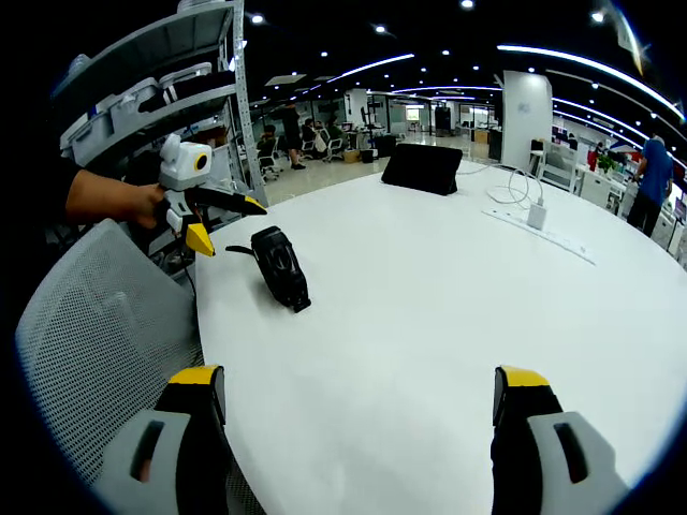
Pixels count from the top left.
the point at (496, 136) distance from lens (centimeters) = 411
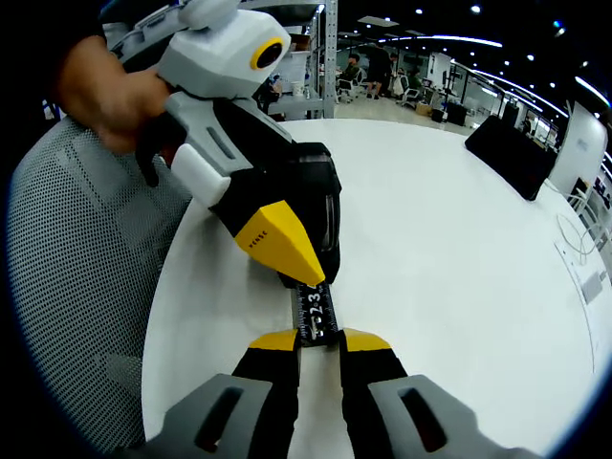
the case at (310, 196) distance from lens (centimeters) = 11
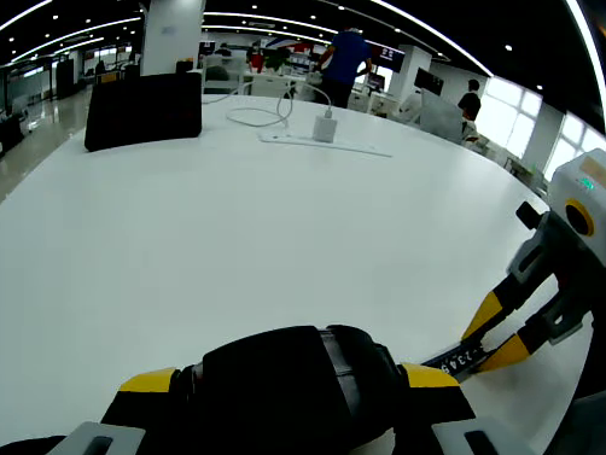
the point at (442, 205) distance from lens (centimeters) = 40
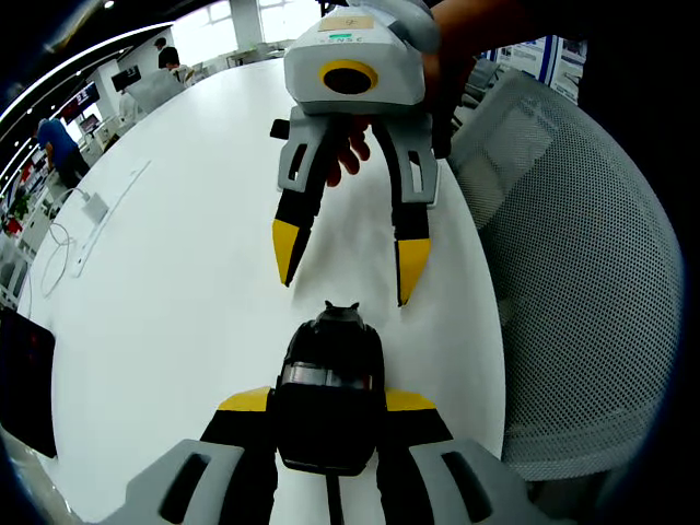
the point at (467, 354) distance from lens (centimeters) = 16
